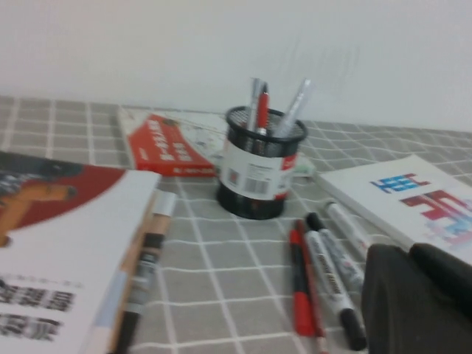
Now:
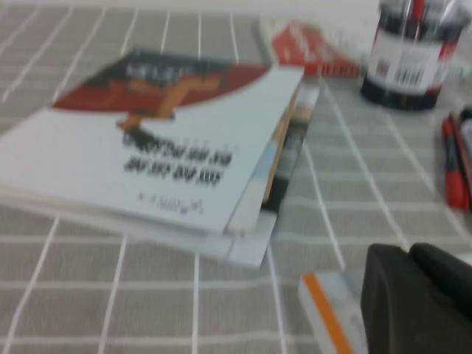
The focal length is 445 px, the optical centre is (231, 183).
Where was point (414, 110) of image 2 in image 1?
[265, 216]
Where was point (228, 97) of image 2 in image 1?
[76, 213]
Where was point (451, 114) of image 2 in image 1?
[298, 221]
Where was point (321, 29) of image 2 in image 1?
[179, 125]
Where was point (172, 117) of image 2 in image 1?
[6, 243]
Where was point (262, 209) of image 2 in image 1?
out of view
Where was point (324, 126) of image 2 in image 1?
[179, 239]
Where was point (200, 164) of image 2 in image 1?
[33, 312]
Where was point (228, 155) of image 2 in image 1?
[68, 297]
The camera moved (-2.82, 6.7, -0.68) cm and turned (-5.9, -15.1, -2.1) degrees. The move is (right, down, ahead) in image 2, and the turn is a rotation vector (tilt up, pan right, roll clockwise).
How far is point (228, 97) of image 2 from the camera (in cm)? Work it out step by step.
Match in image 1: (76, 213)
Lens distortion: small
Corrected for the turn = (76, 213) rotated by (5.9, 15.1, 2.1) degrees = (199, 163)
Shift in y = 163 - 97 = 66 px
Pixels from centre = 163 - 183 = -20 px
Depth = (focal length * move down - pixels from centre * move ahead) / shift = (445 * 6.7 - (-20) * (-0.68)) / 66 = (2981.5 - 13.6) / 66 = 2967.9 / 66 = 45.0 cm
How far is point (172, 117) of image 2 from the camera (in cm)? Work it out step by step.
Match in image 1: (6, 243)
Lens distortion: small
Corrected for the turn = (6, 243) rotated by (5.9, 15.1, 2.1) degrees = (139, 188)
Shift in y = 188 - 117 = 71 px
Pixels from centre = 188 - 183 = 5 px
Depth = (focal length * move down - pixels from centre * move ahead) / shift = (445 * 6.7 - 5 * (-0.68)) / 71 = (2981.5 - (-3.4)) / 71 = 2984.9 / 71 = 42.0 cm
